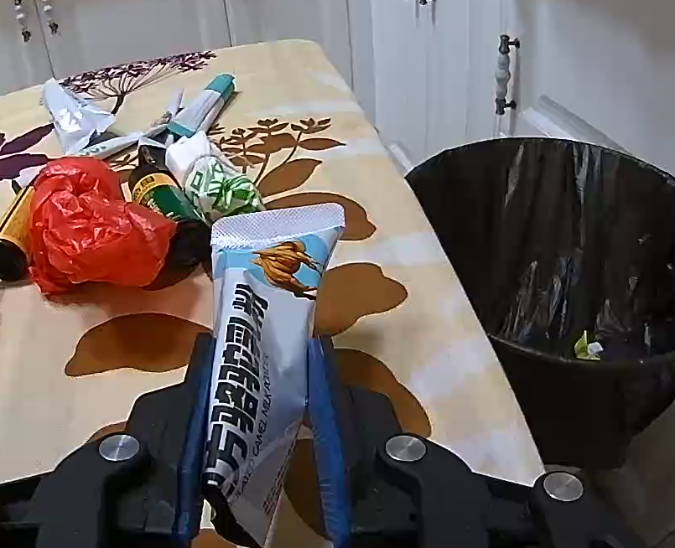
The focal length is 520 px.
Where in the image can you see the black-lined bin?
(641, 354)

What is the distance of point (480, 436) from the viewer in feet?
0.477

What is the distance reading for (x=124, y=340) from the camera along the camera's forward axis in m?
0.179

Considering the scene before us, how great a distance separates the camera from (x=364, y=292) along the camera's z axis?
19.4cm

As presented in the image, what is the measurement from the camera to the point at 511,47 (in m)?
0.636

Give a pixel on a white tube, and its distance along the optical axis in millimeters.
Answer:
[263, 295], 126 millimeters

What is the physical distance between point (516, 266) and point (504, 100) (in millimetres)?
345

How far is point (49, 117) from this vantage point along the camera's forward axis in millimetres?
366

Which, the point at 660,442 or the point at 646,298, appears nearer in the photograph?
the point at 646,298

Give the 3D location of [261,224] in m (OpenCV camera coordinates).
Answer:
(-0.023, -0.015, 0.156)

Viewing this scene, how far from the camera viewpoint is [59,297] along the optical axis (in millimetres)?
198

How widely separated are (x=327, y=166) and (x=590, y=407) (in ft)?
0.674

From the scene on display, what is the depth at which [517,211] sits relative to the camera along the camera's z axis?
450mm

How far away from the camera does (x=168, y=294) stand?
0.649 feet

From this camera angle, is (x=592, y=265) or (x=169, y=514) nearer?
(x=169, y=514)

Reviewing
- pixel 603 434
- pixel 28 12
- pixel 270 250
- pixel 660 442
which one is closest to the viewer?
pixel 270 250

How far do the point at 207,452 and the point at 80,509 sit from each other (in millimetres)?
28

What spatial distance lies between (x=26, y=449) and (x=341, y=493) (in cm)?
12.3

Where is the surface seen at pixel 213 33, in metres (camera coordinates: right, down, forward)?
(-0.279, -0.559, 1.083)
